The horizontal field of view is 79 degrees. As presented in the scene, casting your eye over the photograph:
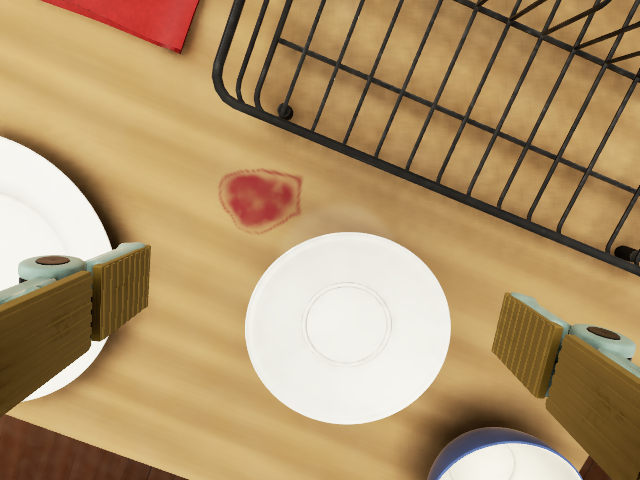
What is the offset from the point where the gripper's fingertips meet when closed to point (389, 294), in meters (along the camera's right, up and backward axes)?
(0.049, -0.011, -0.093)

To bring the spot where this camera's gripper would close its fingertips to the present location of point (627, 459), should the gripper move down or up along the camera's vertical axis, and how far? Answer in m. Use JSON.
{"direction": "down", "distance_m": 0.035}

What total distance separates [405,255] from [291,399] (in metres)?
0.139

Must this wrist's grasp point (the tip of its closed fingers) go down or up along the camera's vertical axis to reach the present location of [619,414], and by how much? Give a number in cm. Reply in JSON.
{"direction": "down", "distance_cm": 2.4}

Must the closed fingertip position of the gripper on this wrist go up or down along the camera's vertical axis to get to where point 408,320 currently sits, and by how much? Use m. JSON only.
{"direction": "down", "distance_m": 0.031}

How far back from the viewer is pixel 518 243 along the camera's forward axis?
382 mm

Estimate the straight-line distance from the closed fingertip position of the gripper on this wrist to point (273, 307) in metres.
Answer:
0.100

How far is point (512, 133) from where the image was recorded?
363 mm

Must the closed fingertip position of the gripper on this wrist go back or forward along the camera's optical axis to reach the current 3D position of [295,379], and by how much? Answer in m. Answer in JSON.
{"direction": "forward", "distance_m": 0.101}

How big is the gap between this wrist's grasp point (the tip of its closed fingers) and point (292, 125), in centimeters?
11.3

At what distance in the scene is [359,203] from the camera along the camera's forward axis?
14.87 inches

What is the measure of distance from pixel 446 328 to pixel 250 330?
0.468ft

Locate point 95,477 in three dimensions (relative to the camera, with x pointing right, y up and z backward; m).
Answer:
(-0.752, -0.795, -1.310)

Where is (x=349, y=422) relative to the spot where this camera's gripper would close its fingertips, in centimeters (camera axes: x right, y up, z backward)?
(2.0, -11.0, -10.1)

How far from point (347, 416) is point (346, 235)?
140 millimetres

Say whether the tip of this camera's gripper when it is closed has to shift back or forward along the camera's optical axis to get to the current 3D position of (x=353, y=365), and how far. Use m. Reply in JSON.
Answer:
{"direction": "forward", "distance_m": 0.105}

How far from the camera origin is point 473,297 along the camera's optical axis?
39.3cm

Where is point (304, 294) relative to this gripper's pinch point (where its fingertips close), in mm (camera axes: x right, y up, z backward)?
(-14, -11, -94)

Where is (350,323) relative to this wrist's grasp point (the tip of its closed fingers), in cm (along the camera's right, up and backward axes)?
(2.1, -3.4, -10.1)

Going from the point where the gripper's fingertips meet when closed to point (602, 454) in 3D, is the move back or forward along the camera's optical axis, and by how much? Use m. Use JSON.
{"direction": "back", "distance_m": 0.074}
